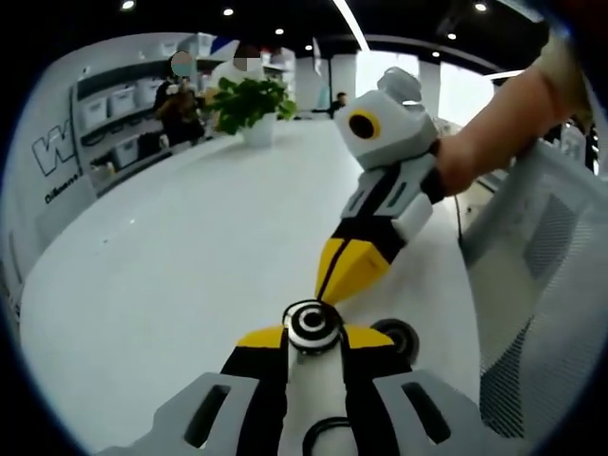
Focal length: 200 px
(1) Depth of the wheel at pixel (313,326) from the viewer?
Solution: 12.4cm
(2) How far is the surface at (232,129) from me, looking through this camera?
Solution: 64.3cm
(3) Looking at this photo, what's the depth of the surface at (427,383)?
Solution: 4.7cm
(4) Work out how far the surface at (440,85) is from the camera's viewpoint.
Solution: 308.1cm
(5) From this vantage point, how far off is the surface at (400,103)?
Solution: 12.4cm
